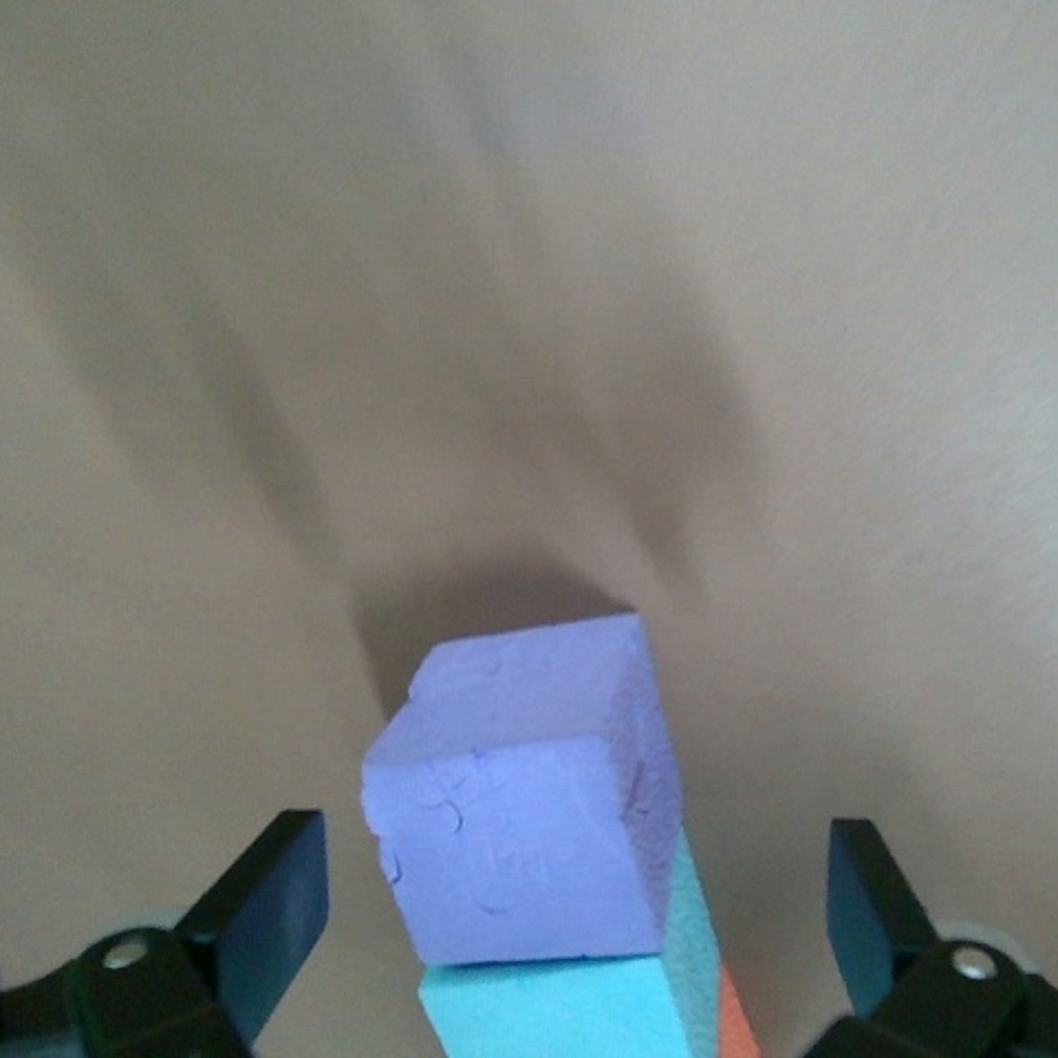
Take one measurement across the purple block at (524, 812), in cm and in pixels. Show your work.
Actual size: about 7.9 cm
Edge pixels: (497, 636), (547, 957)
Apparent size = sqrt((547 - 497)^2 + (957 - 636)^2) = 325 px
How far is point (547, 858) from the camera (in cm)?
18.8
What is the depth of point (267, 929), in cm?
12.7
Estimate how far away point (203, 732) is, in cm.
26.3
